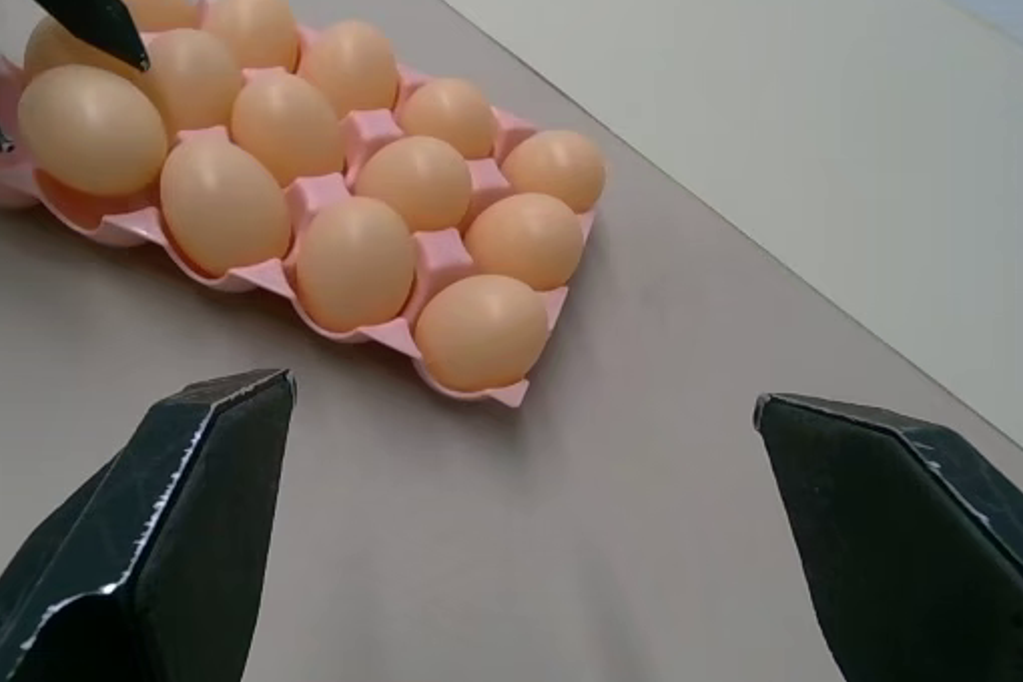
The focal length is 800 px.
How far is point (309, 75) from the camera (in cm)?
32.3
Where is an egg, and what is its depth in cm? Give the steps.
Pixel: (484, 327)
Edge pixels: (419, 348), (545, 316)
Span in pixels = √((545 − 419)² + (348 − 316)²) = 130 px
Real span ≈ 4.3 cm
Distance from the camera = focal length × real span / span in pixels = 800 × 4.3 / 130 = 26.5 cm
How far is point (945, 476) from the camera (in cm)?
6.9
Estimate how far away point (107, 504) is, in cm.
6.3
